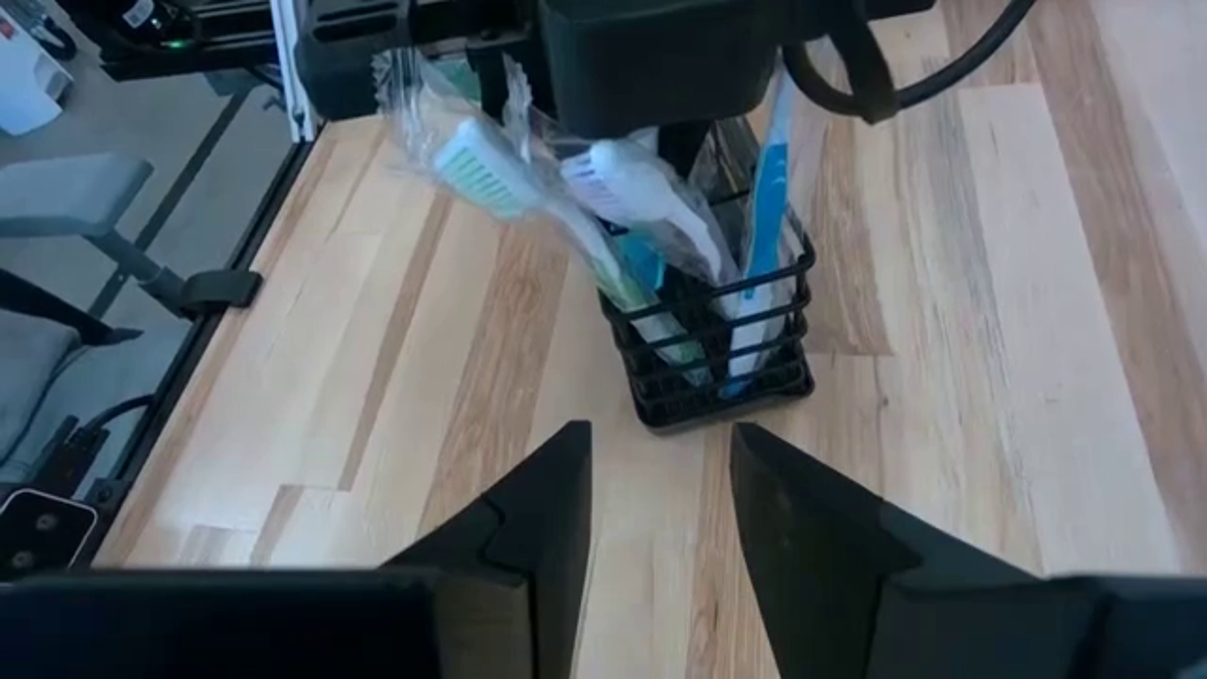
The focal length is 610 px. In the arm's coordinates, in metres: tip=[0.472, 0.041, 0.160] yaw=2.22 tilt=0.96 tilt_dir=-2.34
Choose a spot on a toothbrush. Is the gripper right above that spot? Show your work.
Toothbrush: pixel (479, 166)
Going straight down, the gripper lands at: (720, 611)
Gap right in the picture ~ -0.037 m
Gap up in the picture ~ 0.066 m
Picture right, in the arm's axes = (cos(yaw), sin(yaw)) = (cos(2.22), sin(2.22)) = (-0.605, 0.797)
Picture up, in the arm's axes = (-sin(yaw), cos(yaw)) = (-0.797, -0.605)
Move = gap right * picture right + gap up * picture up = -0.037 * (-0.605, 0.797) + 0.066 * (-0.797, -0.605) = (-0.030, -0.069) m
New position = tip + move = (0.472, 0.041) + (-0.030, -0.069) = (0.442, -0.028) m
Distance to move = sqrt((-0.030)**2 + (-0.069)**2) = 0.075 m
Lined up (within 0.02 m)? 0.075 >= 0.02, so no
